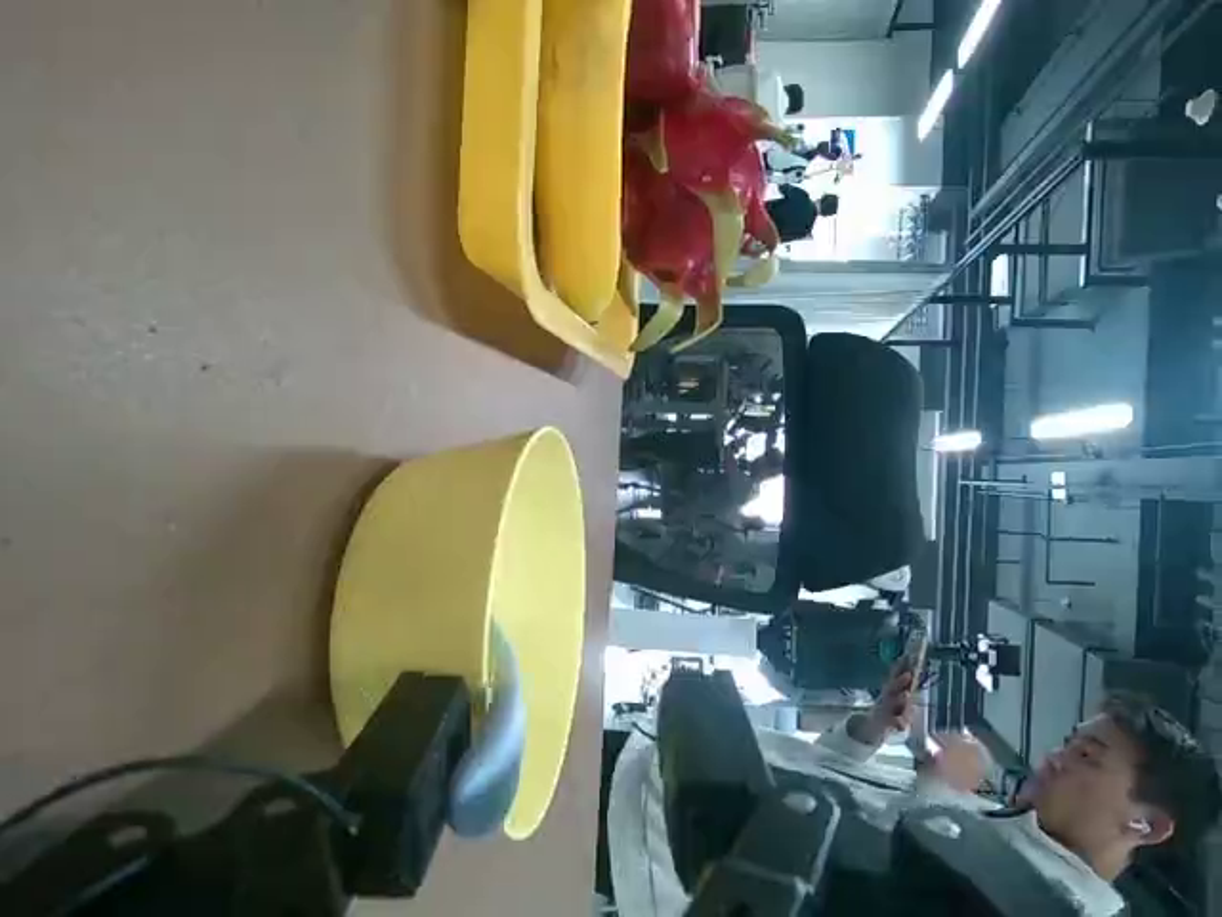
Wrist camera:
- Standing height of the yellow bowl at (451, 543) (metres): 0.05
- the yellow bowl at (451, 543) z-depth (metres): 0.18
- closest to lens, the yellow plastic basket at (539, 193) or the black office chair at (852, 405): yellow plastic basket
